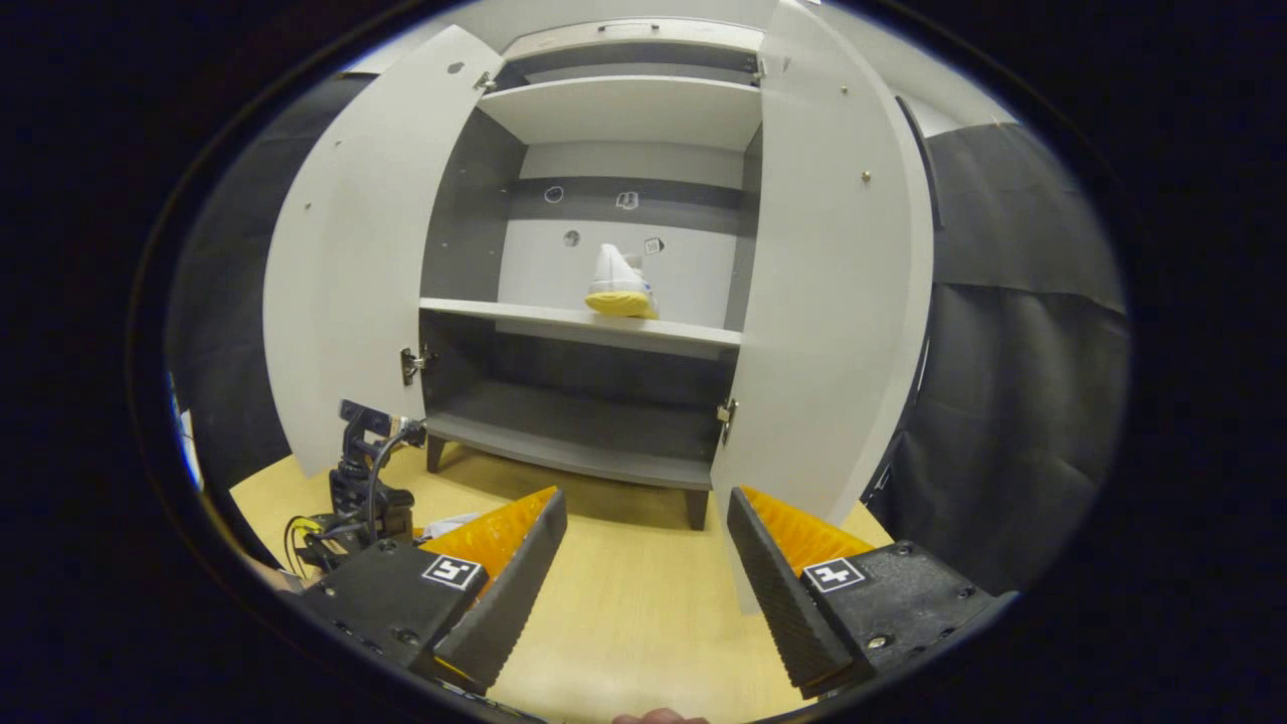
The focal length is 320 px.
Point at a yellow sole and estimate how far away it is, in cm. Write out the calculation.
Location: (609, 303)
Edges: (587, 305), (650, 305)
Size in the image = 650 − 587 = 63 px
Real size ≈ 6.5 cm
Depth = focal length × real size ÷ size in the image = 320 × 6.5 ÷ 63 = 33.0 cm
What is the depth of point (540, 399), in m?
0.571
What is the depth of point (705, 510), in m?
0.422
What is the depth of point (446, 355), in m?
0.489
